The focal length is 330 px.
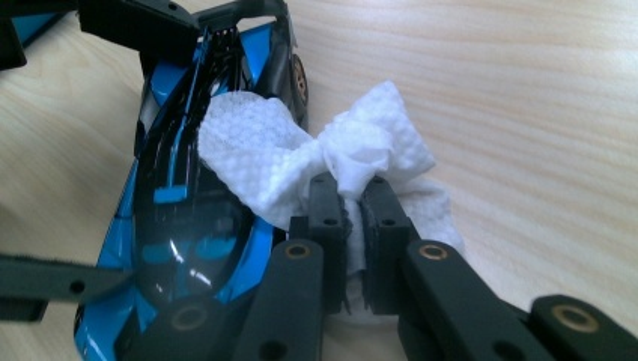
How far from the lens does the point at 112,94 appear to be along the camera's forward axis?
18.1cm

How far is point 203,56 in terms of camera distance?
0.129 metres

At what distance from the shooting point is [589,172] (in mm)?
104

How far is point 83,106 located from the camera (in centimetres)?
18.2

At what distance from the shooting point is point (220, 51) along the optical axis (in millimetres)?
128

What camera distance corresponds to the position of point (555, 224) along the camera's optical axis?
100mm

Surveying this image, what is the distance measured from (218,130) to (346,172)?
3.7cm

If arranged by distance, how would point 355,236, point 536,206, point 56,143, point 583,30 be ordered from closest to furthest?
point 355,236
point 536,206
point 583,30
point 56,143

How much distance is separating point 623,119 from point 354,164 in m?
0.099

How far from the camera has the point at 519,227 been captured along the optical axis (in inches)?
4.01

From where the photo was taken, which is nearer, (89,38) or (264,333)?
(264,333)

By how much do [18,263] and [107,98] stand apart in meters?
0.131

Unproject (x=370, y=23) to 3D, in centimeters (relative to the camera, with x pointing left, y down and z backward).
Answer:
(-2.5, -7.6, -15.8)

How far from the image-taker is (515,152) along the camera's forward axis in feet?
0.370

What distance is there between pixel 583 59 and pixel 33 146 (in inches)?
10.31

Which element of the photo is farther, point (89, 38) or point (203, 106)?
point (89, 38)

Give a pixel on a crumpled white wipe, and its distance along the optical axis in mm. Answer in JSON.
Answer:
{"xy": [301, 161], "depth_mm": 85}

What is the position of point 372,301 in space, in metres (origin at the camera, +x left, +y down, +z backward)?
(-0.012, 0.027, -0.071)

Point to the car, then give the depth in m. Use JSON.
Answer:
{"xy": [187, 226], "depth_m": 0.093}
